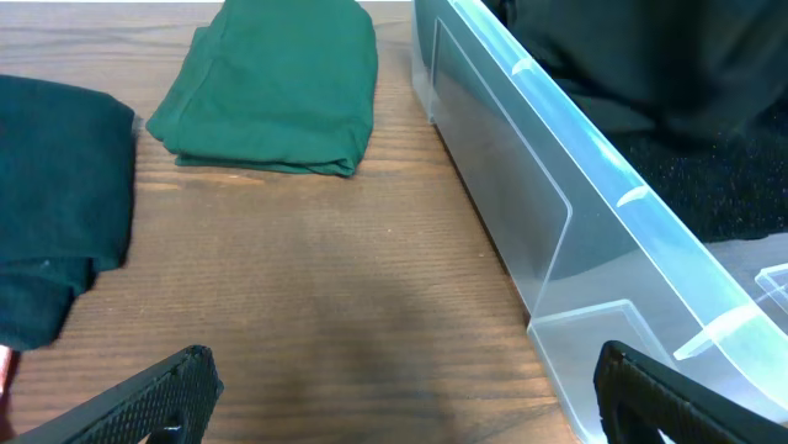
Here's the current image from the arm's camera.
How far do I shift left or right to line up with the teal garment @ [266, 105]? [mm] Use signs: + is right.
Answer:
-103
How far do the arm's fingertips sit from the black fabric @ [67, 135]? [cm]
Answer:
29.9
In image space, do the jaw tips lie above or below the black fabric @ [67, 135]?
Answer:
below
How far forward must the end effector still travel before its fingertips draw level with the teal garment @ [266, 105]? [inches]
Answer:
10.0
